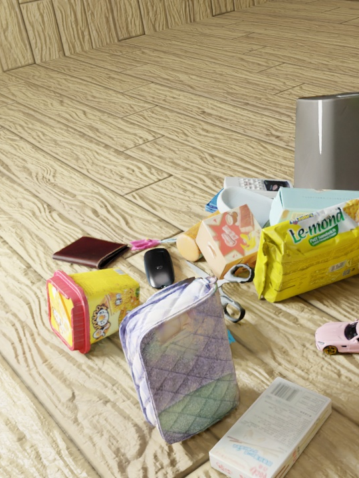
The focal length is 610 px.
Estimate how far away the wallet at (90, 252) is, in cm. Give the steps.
Opposite edges: (52, 256), (128, 247)
Actual size across the view ≈ 15.2 cm
Apparent size = √((128 − 52)² + (256 − 247)²) = 77 px
Depth = focal length × actual size ÷ apparent size = 610 × 15.2 ÷ 77 = 120.4 cm
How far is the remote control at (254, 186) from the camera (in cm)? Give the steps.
Opposite edges: (223, 182), (290, 187)
Actual size across the view ≈ 14.5 cm
Apparent size = √((290 − 223)² + (187 − 182)²) = 67 px
Depth = focal length × actual size ÷ apparent size = 610 × 14.5 ÷ 67 = 132.0 cm
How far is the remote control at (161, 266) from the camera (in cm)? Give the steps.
Opposite edges: (158, 247), (158, 289)
Actual size across the view ≈ 7.7 cm
Apparent size = 289 − 247 = 42 px
Depth = focal length × actual size ÷ apparent size = 610 × 7.7 ÷ 42 = 111.8 cm
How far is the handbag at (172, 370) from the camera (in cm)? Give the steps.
Opposite edges: (162, 288), (199, 433)
Actual size across the view ≈ 19.0 cm
Apparent size = √((199 − 162)² + (433 − 288)²) = 150 px
Depth = focal length × actual size ÷ apparent size = 610 × 19.0 ÷ 150 = 77.3 cm
